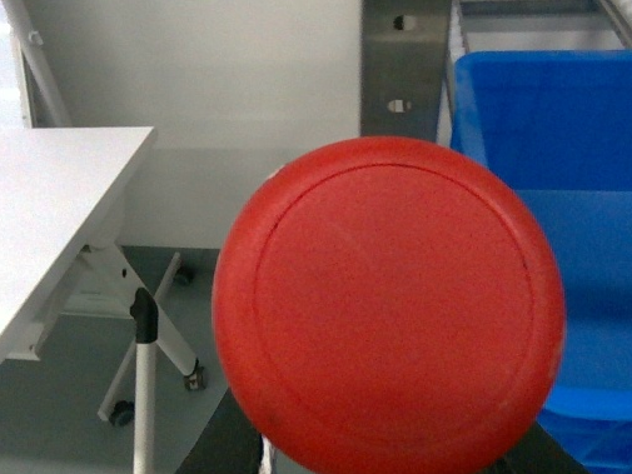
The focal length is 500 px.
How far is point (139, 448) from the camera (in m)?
0.912
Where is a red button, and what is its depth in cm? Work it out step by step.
Pixel: (389, 313)
Endpoints: (213, 313), (565, 313)
Size in the image = 565 - 213 = 352 px
Actual size: about 4.4 cm
Depth = focal length * actual size / size in the image = 500 * 4.4 / 352 = 6.2 cm
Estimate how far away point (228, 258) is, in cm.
6.5
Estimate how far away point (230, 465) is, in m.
0.066
